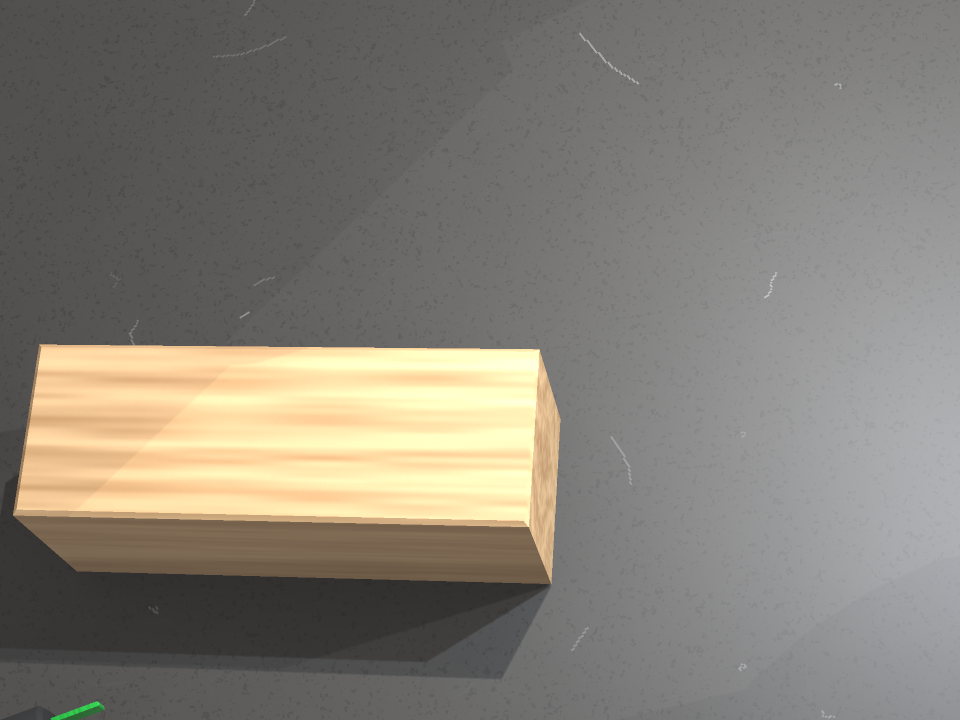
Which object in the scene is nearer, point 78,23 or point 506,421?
point 506,421

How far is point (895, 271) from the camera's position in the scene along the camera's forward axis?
2.228ft

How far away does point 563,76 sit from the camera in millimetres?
723

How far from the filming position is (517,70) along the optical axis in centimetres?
72.6

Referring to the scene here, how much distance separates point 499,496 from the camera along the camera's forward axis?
0.60 metres

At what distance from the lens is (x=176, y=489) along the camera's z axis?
61.7cm

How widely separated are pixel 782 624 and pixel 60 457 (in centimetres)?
22.5

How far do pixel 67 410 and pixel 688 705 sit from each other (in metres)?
0.21

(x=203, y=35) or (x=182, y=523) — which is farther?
(x=203, y=35)

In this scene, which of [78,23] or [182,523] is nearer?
[182,523]

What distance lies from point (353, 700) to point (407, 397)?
10.2cm

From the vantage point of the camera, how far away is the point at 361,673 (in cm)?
65.4

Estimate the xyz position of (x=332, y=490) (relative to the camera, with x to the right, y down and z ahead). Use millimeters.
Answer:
(-43, 38, 610)

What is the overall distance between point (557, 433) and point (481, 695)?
86mm

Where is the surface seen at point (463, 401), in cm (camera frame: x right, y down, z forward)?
(-0.5, 1.2, 61.5)

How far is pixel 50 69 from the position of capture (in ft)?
2.47

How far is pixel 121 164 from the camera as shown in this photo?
2.410 ft
